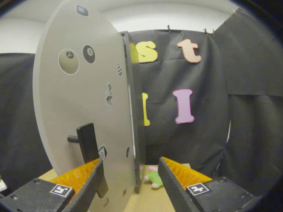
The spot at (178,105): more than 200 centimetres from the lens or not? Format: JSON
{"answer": false}
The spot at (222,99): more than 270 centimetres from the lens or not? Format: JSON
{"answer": false}
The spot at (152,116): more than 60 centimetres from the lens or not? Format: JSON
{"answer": true}
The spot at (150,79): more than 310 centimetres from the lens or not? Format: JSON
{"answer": false}
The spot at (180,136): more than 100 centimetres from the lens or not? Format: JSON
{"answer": true}
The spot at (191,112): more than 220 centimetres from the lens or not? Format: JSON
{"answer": false}
